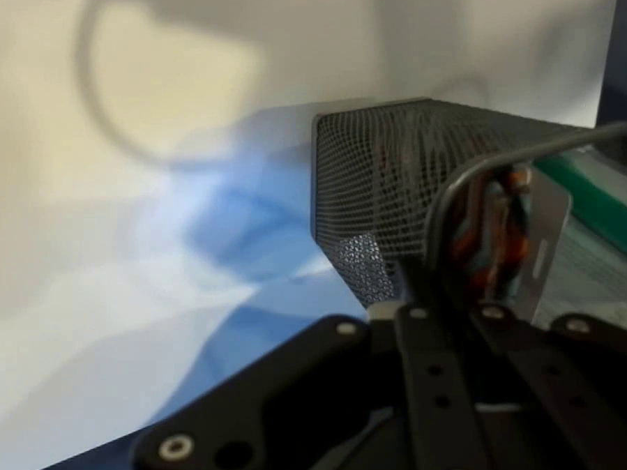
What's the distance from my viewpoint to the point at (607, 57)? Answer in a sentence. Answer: The estimated depth of the point at (607, 57) from the camera is 331 mm.
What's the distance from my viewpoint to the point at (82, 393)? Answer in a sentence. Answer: The estimated depth of the point at (82, 393) from the camera is 316 mm.
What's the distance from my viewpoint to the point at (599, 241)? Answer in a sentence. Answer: The estimated depth of the point at (599, 241) from the camera is 169 mm.
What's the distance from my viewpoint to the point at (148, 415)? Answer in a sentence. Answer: The estimated depth of the point at (148, 415) from the camera is 343 mm.
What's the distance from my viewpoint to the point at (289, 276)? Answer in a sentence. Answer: The estimated depth of the point at (289, 276) from the camera is 324 mm.
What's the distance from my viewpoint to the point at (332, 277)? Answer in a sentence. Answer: The estimated depth of the point at (332, 277) from the camera is 335 mm.
